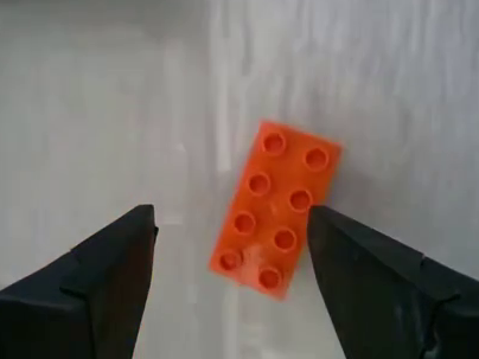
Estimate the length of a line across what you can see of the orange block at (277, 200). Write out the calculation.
Real size: about 5.7 cm
Edge pixels: (246, 284), (303, 133)
Size in pixels = sqrt((303 - 246)^2 + (284 - 133)^2) = 161 px
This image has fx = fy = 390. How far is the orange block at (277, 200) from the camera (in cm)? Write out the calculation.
Depth = focal length * real size / size in pixels = 390 * 5.7 / 161 = 13.8 cm
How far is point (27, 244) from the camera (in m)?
0.205
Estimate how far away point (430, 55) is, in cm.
15.3
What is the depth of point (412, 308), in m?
0.062
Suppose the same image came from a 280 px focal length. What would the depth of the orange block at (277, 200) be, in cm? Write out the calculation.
Depth = focal length * real size / size in pixels = 280 * 5.7 / 161 = 9.9 cm
